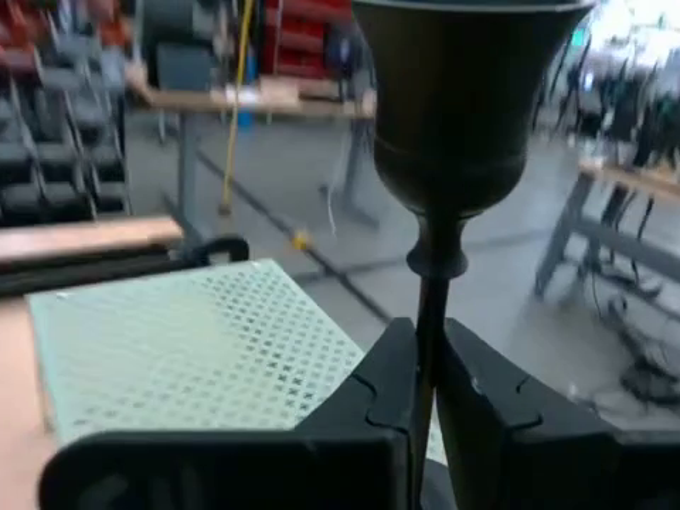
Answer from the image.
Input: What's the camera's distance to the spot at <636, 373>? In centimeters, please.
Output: Roughly 202.1 centimeters.
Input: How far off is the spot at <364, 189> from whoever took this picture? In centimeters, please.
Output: Roughly 370.1 centimeters.
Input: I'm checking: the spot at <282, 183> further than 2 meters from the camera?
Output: Yep.
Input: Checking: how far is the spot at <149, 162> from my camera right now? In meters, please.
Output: Roughly 3.366 meters.
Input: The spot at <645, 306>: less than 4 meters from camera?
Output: Yep.
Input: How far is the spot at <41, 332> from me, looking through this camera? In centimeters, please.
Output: Roughly 34.8 centimeters.
